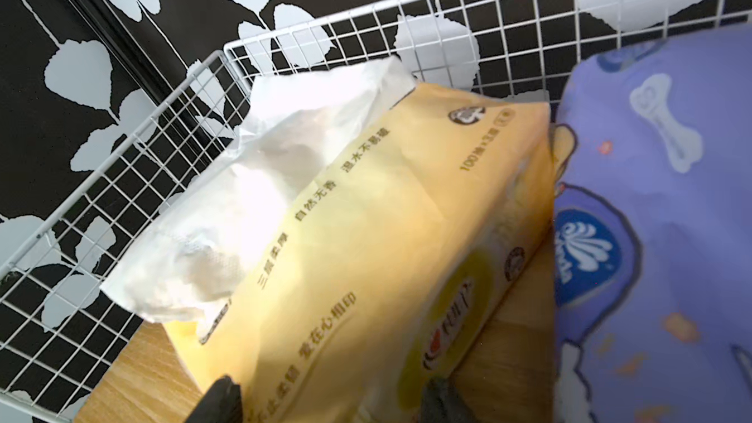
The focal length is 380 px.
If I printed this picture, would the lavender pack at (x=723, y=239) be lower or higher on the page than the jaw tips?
higher
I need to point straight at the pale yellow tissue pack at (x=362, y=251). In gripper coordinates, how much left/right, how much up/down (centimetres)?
right 0.9 cm, up 2.6 cm
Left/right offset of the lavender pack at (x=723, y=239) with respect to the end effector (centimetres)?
right 7.5 cm
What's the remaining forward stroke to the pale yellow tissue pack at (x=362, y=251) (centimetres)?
approx. 2.0 cm
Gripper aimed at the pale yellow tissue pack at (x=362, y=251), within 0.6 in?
nope
